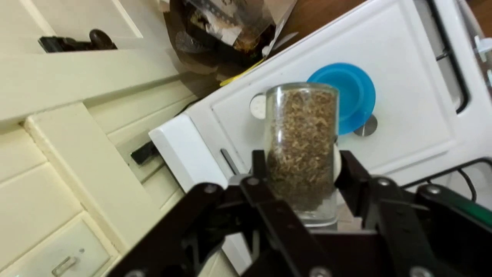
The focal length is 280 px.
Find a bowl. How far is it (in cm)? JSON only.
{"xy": [340, 75], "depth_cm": 48.5}
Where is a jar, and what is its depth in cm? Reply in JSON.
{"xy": [301, 116], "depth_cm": 15.5}
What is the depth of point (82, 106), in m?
0.465
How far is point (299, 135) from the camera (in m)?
0.155
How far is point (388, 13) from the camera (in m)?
0.454
